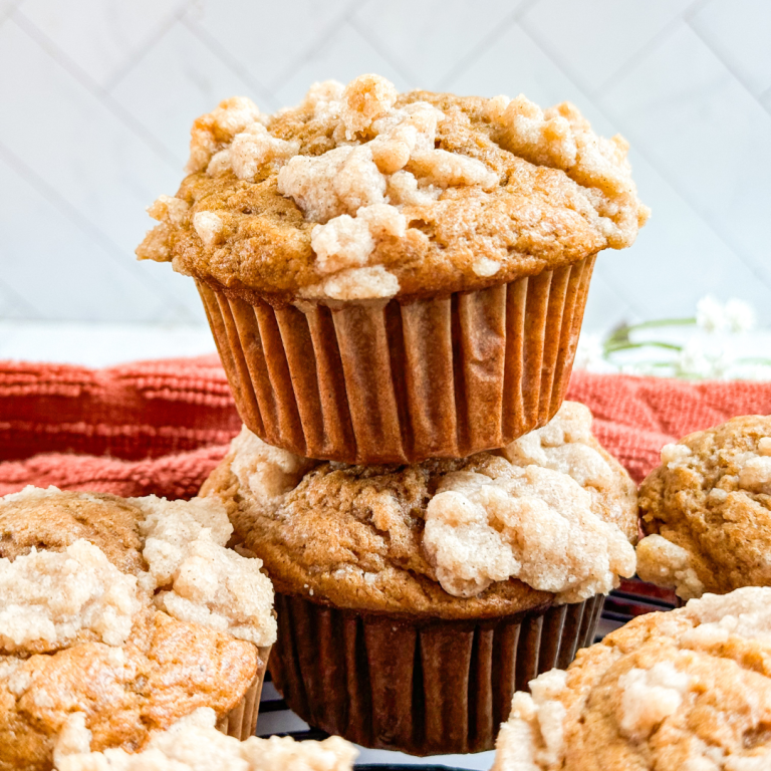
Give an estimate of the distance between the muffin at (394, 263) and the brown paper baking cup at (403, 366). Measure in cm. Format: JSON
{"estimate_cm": 2.2}
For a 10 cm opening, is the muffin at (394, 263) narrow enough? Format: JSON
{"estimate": true}
